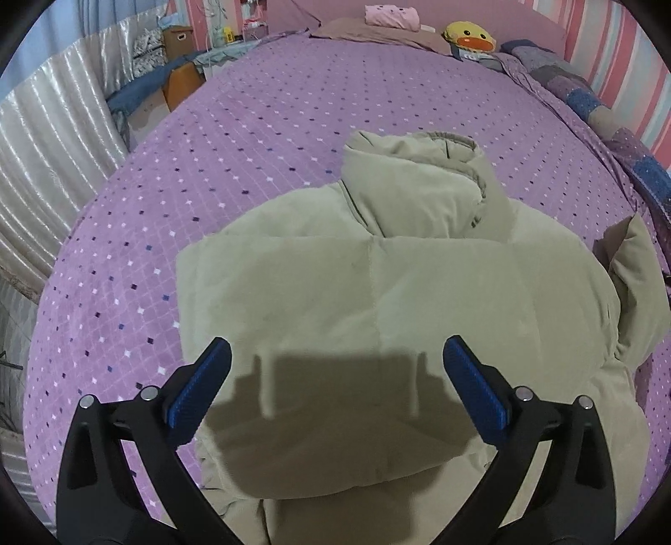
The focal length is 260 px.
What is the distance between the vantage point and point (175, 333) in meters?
0.21

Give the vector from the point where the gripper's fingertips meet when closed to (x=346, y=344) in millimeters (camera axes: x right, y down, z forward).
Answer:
(7, 14, 33)

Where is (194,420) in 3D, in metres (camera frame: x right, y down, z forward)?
(-0.049, 0.052, 0.068)

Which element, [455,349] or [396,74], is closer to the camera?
[455,349]

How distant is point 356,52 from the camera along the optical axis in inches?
28.03

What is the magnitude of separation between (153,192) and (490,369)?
44.2cm

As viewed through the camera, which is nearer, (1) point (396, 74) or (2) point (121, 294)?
(2) point (121, 294)

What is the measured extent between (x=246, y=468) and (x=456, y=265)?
0.21m

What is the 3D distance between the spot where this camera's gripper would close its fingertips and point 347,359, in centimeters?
3.6

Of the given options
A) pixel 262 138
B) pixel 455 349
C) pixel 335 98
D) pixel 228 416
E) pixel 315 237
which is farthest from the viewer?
pixel 335 98

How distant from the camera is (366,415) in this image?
13.8 centimetres

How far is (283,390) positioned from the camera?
0.14 metres

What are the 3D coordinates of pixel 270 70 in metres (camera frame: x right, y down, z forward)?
(-0.195, -0.593, 0.588)

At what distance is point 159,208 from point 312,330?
0.29 meters

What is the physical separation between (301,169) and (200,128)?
28.2 cm

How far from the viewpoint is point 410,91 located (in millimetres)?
497

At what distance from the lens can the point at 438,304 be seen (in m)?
0.18

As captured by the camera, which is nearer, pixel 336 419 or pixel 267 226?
pixel 336 419

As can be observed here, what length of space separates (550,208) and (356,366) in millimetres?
410

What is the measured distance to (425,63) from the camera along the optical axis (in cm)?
67.9

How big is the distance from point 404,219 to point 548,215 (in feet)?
0.97

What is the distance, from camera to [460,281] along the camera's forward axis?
0.624 feet

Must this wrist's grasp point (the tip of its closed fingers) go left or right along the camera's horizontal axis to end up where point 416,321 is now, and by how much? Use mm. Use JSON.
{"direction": "right", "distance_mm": 56}

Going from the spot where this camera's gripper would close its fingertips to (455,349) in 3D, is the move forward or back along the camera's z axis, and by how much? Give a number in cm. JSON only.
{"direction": "back", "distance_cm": 3.2}

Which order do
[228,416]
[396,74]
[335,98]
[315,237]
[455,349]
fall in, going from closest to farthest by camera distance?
[455,349] < [228,416] < [315,237] < [335,98] < [396,74]

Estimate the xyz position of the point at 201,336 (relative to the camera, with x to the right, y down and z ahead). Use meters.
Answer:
(-0.100, 0.050, 0.171)

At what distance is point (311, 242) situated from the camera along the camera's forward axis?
0.20 m
